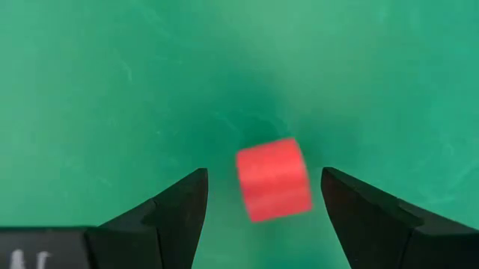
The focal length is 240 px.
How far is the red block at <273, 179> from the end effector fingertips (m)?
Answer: 0.021 m from the fingertips.
